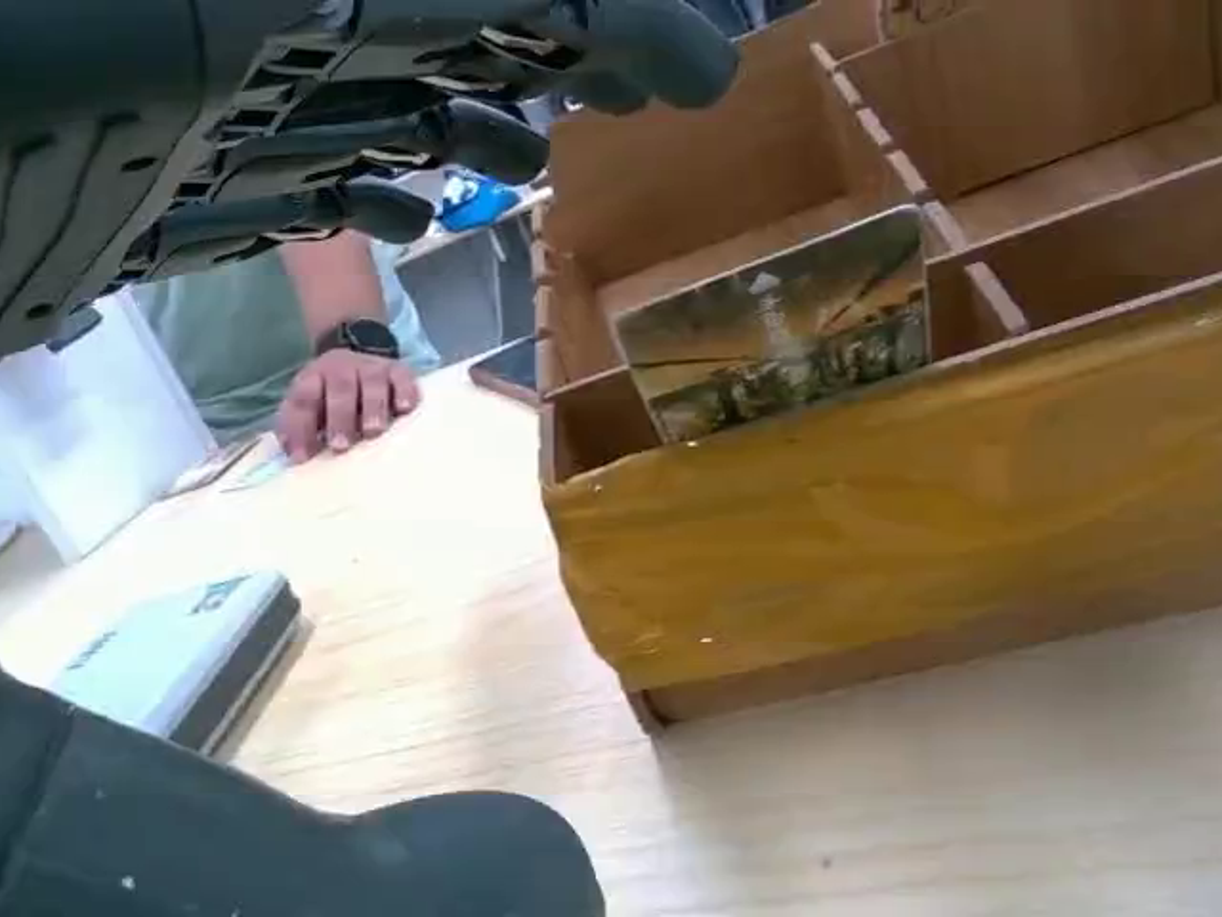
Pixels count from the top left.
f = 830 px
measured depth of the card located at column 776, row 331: 15cm
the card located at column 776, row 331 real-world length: 5cm
